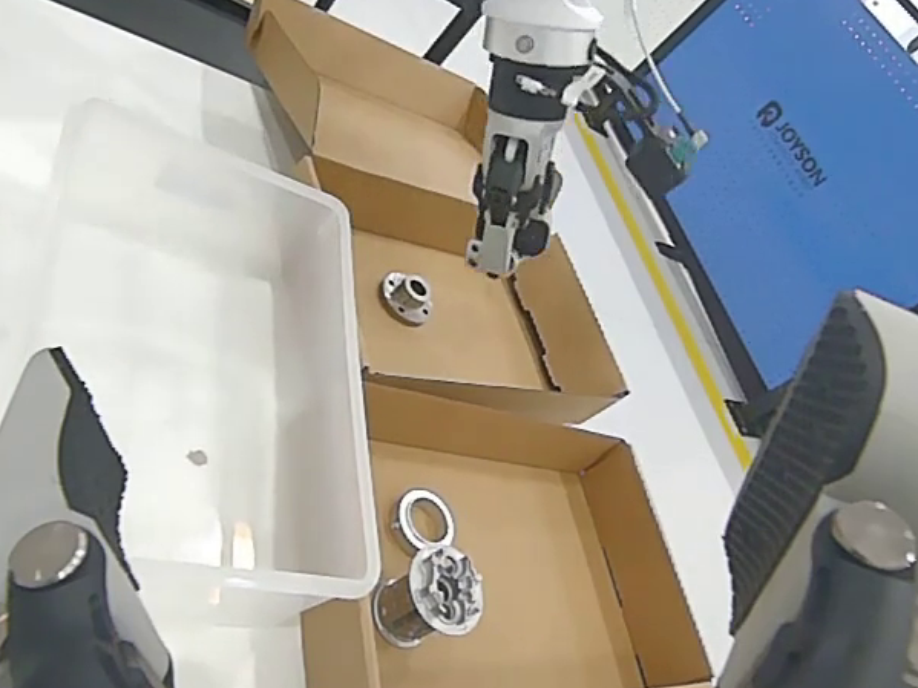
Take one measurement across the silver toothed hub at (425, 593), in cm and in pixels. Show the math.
Physical size: about 4.7 cm
Endpoints: (416, 556), (435, 633)
Size in pixels = sqrt((435 - 416)^2 + (633 - 556)^2) = 79 px
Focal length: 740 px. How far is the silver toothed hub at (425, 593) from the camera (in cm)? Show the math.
Depth = focal length * physical size / size in pixels = 740 * 4.7 / 79 = 44.0 cm
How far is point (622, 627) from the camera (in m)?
0.61
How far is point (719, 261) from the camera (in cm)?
302.0
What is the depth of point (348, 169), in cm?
68.0
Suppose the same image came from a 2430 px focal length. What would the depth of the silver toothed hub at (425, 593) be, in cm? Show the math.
Depth = focal length * physical size / size in pixels = 2430 * 4.7 / 79 = 144.6 cm
